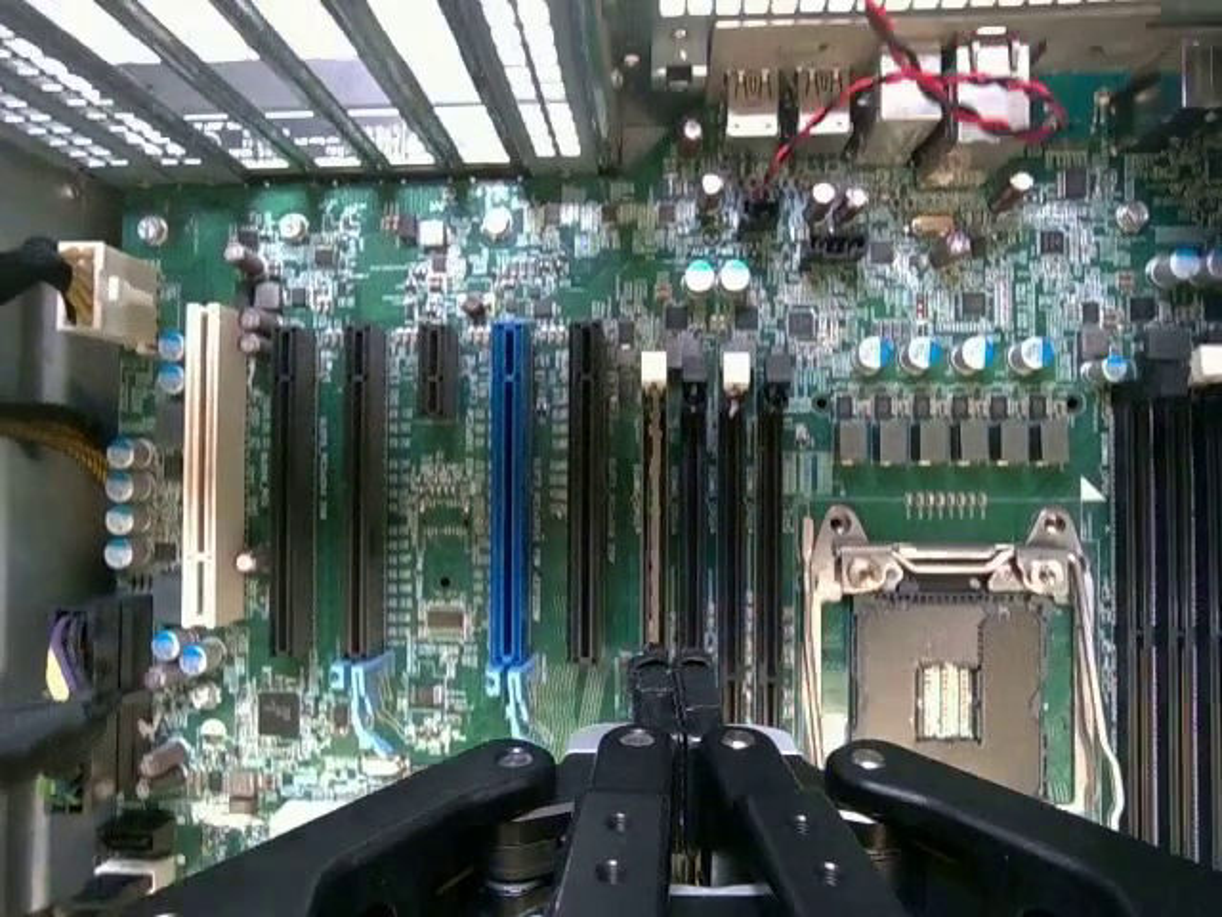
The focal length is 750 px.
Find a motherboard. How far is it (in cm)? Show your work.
Pixel: (472, 440)
Endpoints: (116, 501), (1111, 448)
Size in pixels = sqrt((1111 - 116)^2 + (501 - 448)^2) = 996 px
Physical size ≈ 26.8 cm
Depth = focal length * physical size / size in pixels = 750 * 26.8 / 996 = 20.2 cm
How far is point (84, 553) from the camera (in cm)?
20.7
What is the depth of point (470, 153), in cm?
19.8
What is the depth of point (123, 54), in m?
0.150
